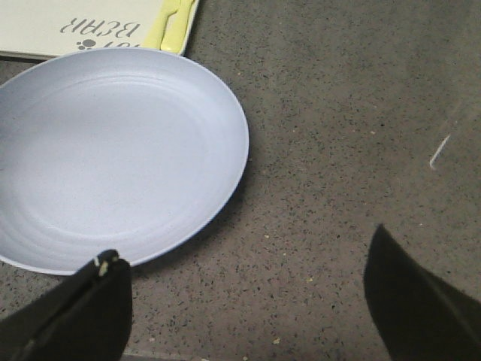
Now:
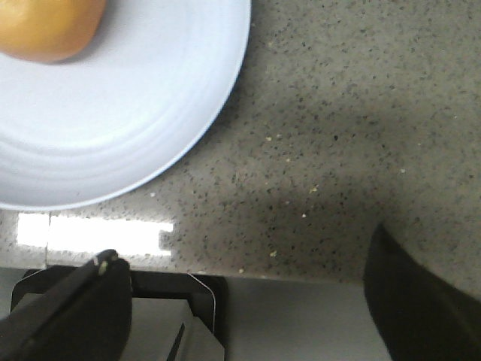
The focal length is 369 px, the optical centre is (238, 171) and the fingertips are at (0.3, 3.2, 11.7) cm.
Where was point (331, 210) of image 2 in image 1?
[328, 300]
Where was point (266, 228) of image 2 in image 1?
[268, 315]
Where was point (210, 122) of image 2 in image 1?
[216, 212]
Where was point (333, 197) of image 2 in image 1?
[328, 287]
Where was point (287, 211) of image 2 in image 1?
[287, 300]
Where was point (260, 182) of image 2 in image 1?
[261, 272]
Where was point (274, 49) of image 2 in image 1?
[267, 175]
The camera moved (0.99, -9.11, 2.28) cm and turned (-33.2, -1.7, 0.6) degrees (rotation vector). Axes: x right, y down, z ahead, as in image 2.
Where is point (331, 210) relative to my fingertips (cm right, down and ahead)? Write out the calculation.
In image 1: (328, 300)
Lens distortion: small
Without the rotation = (328, 300) rotated by (33.2, 1.7, -0.6) degrees = (338, 79)
Disparity in y = 79 - 210 = -131 px
Pixels from centre = 79 - 171 = -92 px
Depth = (focal length * move down - pixels from centre * move ahead) / disparity = (369 * (-9.11) - (-92) * 2.28) / (-131) = (-3361.59 - (-209.76)) / (-131) = -3151.83 / (-131) = 24.1 cm
Right of the camera = (x - centre x) * depth / focal length = (331 - 238) * 24.1 / 369 = 6.1 cm
Down from the camera = (y - centre y) * depth / focal length = (210 - 171) * 24.1 / 369 = 2.5 cm
Offset = (right, down, depth) - fingertips = (6.1, 2.5, 24.1) - (0.3, 3.2, 11.7) = (5.8, -0.7, 12.4) cm
Between the fingers? no
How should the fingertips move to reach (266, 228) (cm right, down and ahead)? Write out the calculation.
In image 1: (268, 315)
Lens distortion: small
Without the rotation = (268, 315) rotated by (33.2, 1.7, -0.6) degrees = (278, 93)
Disparity in y = 93 - 228 = -135 px
Pixels from centre = 93 - 171 = -78 px
Depth = (focal length * move down - pixels from centre * move ahead) / disparity = (369 * (-9.11) - (-78) * 2.28) / (-135) = (-3361.59 - (-177.84)) / (-135) = -3183.75 / (-135) = 23.6 cm
Right of the camera = (x - centre x) * depth / focal length = (266 - 238) * 23.6 / 369 = 1.8 cm
Down from the camera = (y - centre y) * depth / focal length = (228 - 171) * 23.6 / 369 = 3.6 cm
Offset = (right, down, depth) - fingertips = (1.8, 3.6, 23.6) - (0.3, 3.2, 11.7) = (1.5, 0.4, 11.9) cm
Between the fingers? no
